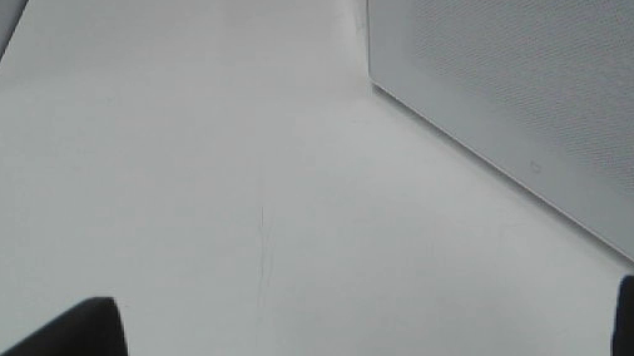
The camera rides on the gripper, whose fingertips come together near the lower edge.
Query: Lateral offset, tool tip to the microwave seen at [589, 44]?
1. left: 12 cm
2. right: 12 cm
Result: 2
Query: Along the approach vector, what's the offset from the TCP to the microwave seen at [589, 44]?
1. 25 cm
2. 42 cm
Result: 1
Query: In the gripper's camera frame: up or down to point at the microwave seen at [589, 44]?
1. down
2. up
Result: 2
